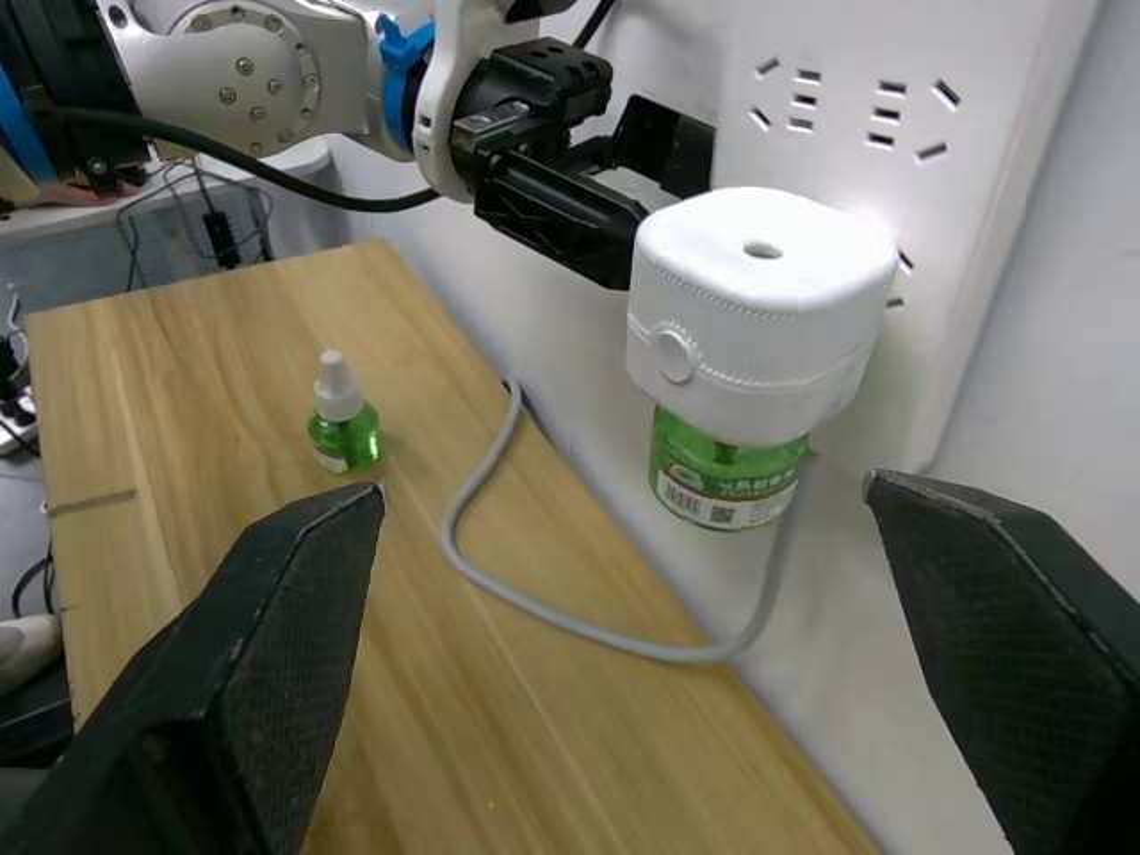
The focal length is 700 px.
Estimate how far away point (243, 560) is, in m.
0.073
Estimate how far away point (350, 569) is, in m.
0.089
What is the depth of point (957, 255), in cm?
16.9
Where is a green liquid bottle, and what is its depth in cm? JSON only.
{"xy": [727, 474], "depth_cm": 19.6}
